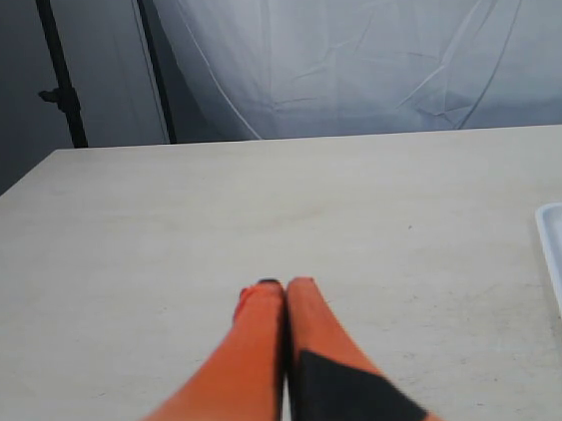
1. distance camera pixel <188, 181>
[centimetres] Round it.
63
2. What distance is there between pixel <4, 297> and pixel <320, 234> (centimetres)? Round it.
30
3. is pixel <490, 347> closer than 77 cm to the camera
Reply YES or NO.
YES
